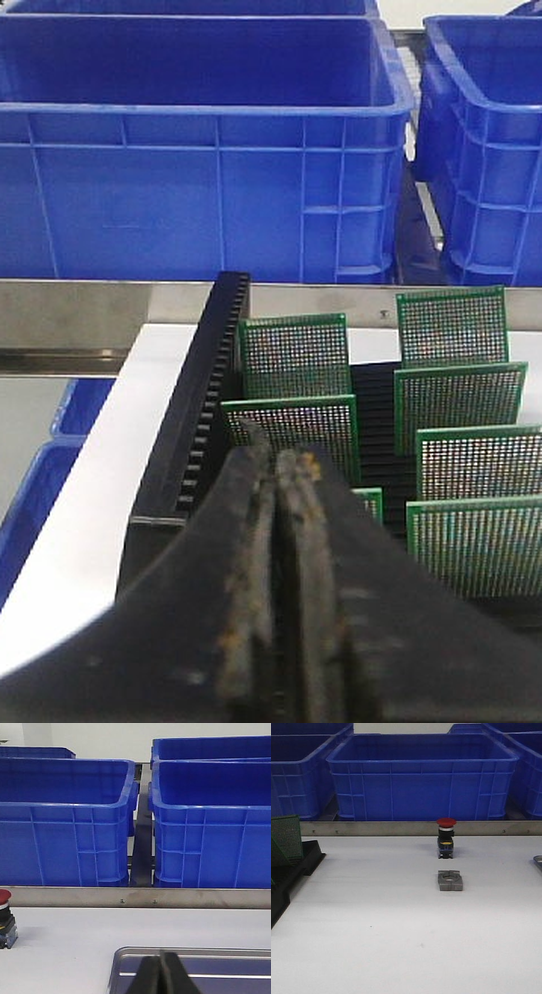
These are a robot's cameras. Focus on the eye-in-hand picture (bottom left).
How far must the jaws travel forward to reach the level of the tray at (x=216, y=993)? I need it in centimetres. It's 24 centimetres.
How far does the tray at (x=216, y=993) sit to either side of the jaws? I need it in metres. Probably 0.07 metres to the right.
